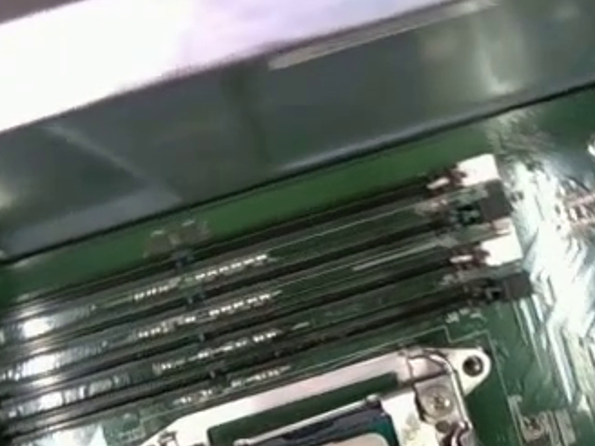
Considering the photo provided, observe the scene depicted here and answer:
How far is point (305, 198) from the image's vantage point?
193 millimetres

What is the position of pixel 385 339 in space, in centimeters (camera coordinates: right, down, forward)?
(2.4, 3.1, 19.1)

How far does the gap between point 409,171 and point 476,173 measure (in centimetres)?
2.1

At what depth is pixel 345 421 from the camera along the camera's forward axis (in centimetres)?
18.8

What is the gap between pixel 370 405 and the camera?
18.7 centimetres

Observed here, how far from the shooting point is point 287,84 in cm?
10.2

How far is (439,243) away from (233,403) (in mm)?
69

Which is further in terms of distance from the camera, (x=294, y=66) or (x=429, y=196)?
(x=429, y=196)

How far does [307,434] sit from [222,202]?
0.215ft

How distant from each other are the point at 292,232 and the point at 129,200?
0.05 m

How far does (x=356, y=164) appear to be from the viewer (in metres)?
0.19

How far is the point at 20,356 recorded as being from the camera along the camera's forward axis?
0.620 feet

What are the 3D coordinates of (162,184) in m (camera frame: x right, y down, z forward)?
(-0.029, -0.008, 0.155)

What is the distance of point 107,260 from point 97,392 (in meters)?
0.04

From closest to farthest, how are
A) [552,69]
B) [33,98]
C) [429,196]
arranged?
[33,98], [552,69], [429,196]

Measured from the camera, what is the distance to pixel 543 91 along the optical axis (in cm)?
19.2

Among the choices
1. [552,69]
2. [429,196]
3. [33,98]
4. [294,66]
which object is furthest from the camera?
[429,196]

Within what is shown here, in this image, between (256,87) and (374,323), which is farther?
(374,323)

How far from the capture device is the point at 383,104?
14.6 cm

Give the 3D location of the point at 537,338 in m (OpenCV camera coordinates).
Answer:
(0.065, 0.031, 0.193)

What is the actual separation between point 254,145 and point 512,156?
3.30 inches

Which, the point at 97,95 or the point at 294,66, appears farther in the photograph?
the point at 294,66

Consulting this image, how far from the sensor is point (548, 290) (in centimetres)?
19.4
